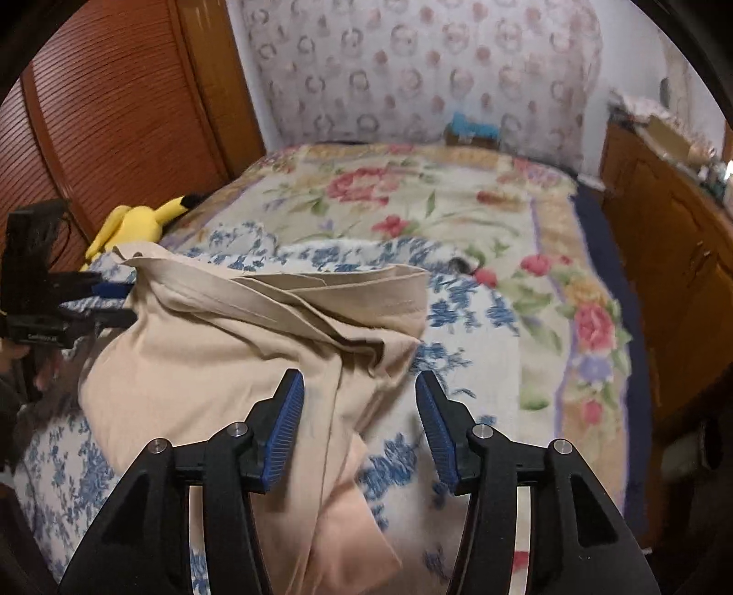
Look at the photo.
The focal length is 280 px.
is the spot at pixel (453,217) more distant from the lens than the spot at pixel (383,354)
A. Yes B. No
A
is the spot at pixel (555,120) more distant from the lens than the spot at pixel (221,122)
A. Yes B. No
B
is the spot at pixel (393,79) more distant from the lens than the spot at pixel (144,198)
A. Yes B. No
A
